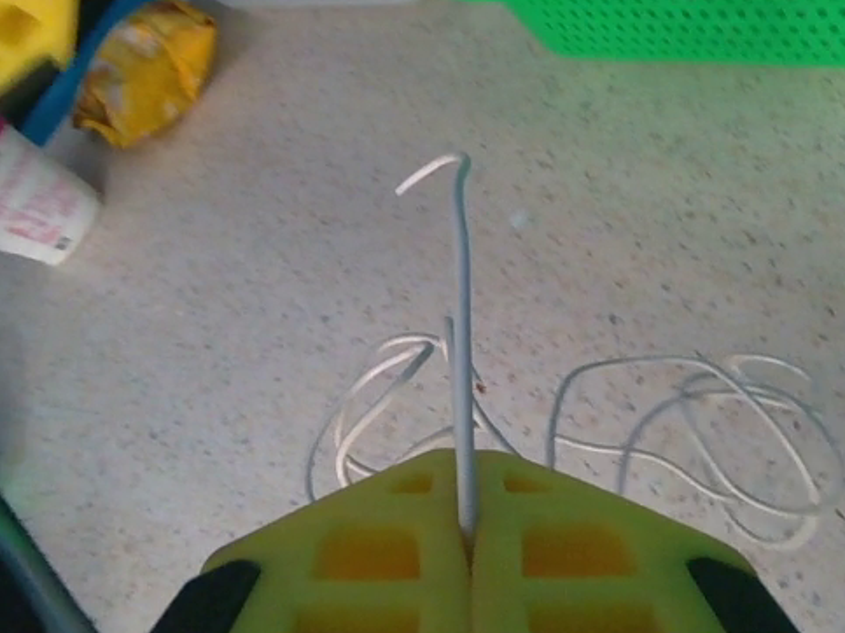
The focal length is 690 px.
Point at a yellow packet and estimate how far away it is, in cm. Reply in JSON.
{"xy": [144, 69], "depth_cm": 48.0}
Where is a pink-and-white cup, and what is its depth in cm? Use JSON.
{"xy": [4, 200], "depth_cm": 43.6}
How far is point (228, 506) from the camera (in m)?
0.341
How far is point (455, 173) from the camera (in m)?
0.369
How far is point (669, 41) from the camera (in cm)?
31.2
